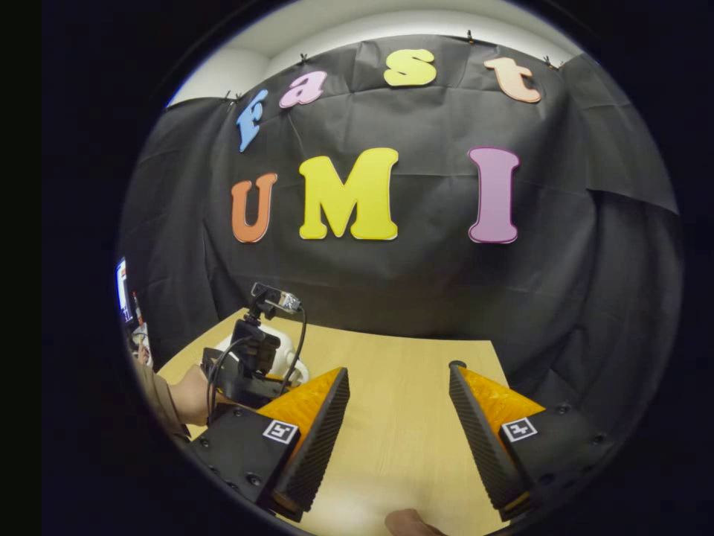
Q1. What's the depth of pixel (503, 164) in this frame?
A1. 558 mm

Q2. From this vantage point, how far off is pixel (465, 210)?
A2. 611 mm

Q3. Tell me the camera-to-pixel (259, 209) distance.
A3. 910 mm

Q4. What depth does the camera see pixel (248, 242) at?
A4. 978 mm

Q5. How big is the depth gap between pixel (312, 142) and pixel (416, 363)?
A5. 112 mm

